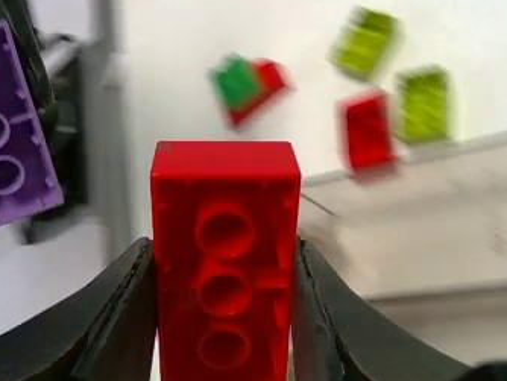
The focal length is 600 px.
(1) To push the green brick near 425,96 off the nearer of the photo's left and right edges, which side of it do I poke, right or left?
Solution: Left
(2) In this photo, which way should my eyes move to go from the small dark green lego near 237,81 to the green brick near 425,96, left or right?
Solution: Right
